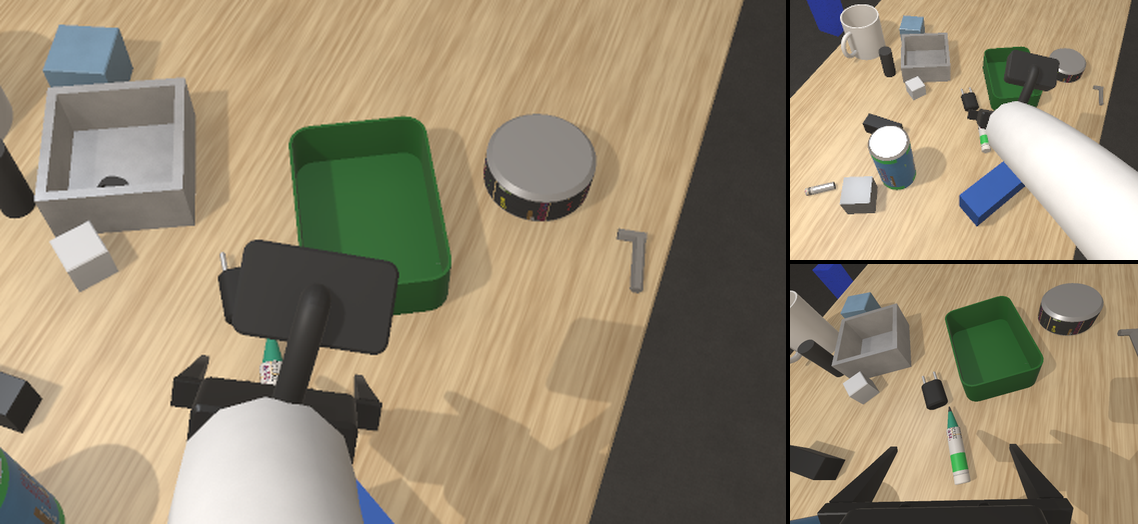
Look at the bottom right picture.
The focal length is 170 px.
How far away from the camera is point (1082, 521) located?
173 millimetres

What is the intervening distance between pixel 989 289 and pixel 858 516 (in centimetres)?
40.6

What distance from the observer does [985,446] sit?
221 millimetres

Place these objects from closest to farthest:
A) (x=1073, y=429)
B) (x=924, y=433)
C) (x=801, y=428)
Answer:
(x=1073, y=429) < (x=924, y=433) < (x=801, y=428)

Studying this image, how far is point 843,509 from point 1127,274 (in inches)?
19.52

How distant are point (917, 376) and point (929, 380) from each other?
2.5 centimetres

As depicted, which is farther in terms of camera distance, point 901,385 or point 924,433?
point 901,385

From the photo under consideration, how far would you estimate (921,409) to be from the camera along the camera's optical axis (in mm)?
261

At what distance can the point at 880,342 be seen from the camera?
13.37 inches

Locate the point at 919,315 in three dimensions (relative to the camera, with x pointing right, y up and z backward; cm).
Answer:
(-9.2, 16.5, -36.1)

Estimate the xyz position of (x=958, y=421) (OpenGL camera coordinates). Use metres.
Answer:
(-0.008, -0.039, -0.242)

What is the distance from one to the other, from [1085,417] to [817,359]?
39.9 centimetres

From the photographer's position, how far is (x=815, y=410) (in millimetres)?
296

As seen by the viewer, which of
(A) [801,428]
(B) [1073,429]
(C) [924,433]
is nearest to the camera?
(B) [1073,429]

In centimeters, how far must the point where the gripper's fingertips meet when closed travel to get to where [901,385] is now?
18.8

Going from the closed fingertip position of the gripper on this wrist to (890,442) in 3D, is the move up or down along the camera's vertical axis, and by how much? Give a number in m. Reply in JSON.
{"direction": "down", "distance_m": 0.028}

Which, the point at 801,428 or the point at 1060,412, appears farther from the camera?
the point at 801,428

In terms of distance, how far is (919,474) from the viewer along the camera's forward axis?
0.220m

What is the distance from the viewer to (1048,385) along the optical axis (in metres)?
0.243

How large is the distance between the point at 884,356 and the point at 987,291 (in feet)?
0.809

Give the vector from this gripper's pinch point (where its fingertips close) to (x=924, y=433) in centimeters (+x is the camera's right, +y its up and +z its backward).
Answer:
(-4.7, -1.4, -10.9)

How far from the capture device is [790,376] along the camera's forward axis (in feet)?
1.132

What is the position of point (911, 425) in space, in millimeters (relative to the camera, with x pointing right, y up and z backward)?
(-77, -46, -253)

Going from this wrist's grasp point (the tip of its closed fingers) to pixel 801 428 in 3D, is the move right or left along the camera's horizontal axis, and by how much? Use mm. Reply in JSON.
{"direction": "left", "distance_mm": 258}

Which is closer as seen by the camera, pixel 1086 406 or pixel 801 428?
pixel 1086 406

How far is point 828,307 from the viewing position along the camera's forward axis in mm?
2055

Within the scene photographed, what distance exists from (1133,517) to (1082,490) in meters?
0.045
